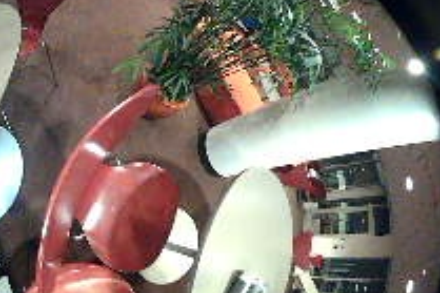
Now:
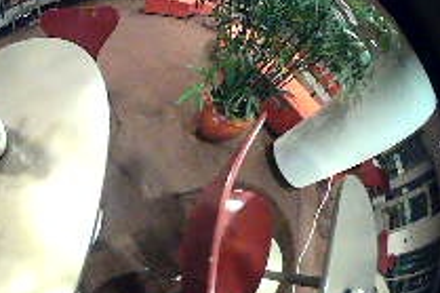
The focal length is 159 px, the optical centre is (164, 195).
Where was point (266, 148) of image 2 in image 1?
[199, 135]
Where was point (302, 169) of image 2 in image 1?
[229, 159]
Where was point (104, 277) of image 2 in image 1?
[20, 238]
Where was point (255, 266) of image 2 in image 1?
[154, 234]
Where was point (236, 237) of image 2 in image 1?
[138, 204]
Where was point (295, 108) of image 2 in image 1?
[236, 101]
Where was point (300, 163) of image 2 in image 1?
[227, 153]
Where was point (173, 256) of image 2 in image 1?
hidden
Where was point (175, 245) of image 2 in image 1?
hidden
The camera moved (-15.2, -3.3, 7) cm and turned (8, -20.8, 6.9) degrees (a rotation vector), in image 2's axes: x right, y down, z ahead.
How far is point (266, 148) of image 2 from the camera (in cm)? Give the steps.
Match in image 1: (199, 135)
Lens distortion: too large to triangulate
Estimated depth ≈ 145.8 cm
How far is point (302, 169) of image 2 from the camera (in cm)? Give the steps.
Match in image 1: (229, 159)
Lens distortion: too large to triangulate
Estimated depth ≈ 107.6 cm
